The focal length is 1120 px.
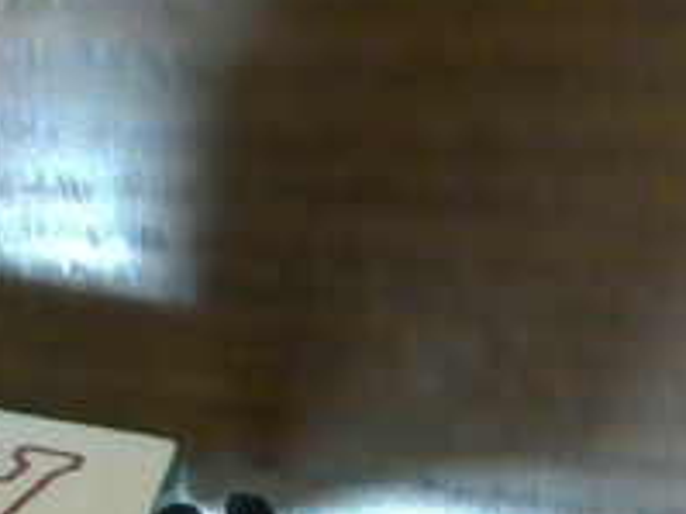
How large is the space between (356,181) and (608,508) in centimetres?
3.6

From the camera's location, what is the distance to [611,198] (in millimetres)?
94

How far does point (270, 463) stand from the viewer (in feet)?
0.340

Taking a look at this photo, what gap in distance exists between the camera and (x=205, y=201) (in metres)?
0.096

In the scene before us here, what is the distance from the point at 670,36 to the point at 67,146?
50 mm

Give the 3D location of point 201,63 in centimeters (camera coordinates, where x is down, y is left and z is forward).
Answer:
(-1.6, 1.2, 9.2)

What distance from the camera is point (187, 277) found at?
0.099m

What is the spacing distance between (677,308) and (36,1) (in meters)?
0.059

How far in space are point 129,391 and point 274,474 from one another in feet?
0.050

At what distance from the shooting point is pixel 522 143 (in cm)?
9.3

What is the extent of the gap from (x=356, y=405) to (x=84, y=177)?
1.24 inches

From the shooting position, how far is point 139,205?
9.7 centimetres

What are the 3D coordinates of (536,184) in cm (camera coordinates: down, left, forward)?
(-0.6, -1.5, 9.4)

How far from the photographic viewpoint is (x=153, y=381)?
10.2 centimetres

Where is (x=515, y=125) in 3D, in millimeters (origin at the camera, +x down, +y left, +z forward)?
(-11, -13, 92)

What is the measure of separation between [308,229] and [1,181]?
0.091 ft

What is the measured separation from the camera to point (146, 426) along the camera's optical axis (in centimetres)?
10.4

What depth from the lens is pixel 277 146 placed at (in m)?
0.094
